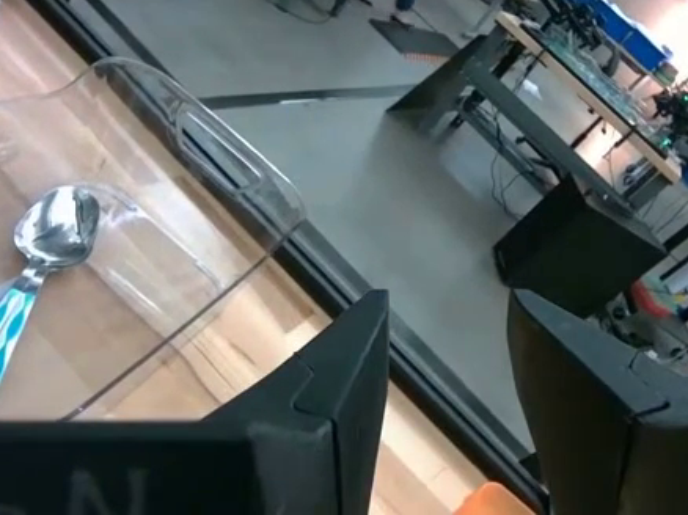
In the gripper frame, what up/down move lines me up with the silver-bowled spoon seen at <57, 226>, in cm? 5.8 centimeters down
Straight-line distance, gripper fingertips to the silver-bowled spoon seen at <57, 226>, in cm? 32.0 centimeters
